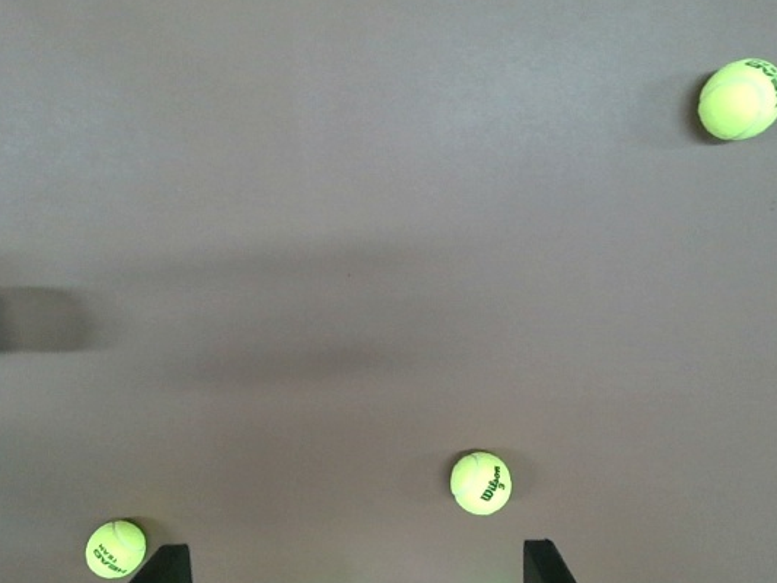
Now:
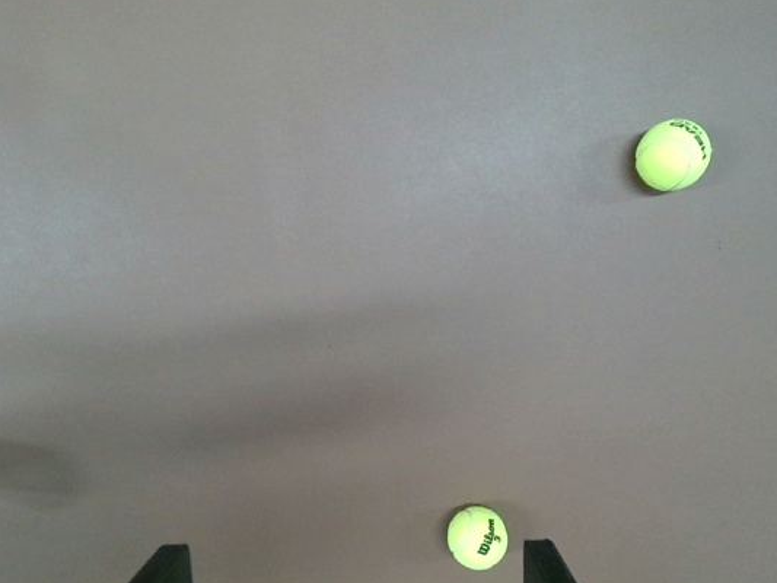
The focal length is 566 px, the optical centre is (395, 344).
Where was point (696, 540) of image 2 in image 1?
[698, 505]
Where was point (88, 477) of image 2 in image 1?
[89, 387]
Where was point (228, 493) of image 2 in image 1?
[231, 416]
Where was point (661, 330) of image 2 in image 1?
[696, 290]
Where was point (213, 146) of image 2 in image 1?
[241, 44]
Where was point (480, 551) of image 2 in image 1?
[483, 497]
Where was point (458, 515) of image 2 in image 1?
[463, 459]
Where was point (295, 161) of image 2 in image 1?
[329, 69]
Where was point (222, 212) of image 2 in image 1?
[246, 119]
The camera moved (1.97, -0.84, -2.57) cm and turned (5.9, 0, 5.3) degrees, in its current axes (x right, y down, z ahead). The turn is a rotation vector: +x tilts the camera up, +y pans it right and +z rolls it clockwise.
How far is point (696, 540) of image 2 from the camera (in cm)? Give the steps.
In image 1: (698, 505)
Lens distortion: small
Corrected for the turn = (698, 505) rotated by (-5.9, 0, -5.3) degrees = (725, 540)
Shift in x = 725 - 696 = 29 px
Pixels from centre = 725 - 395 = 330 px
Depth = (focal length · move right - pixels from centre · move ahead) / shift = (566 · 1.97 - 330 · (-2.57)) / 29 = (1115.02 - (-848.1)) / 29 = 1963.12 / 29 = 67.7 cm
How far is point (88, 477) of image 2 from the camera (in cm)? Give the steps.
In image 1: (89, 387)
Lens distortion: small
Corrected for the turn = (89, 387) rotated by (-5.9, 0, -5.3) degrees = (92, 475)
Shift in x = 92 - 88 = 4 px, too small to triangulate
Estimated depth ≈ 68.7 cm
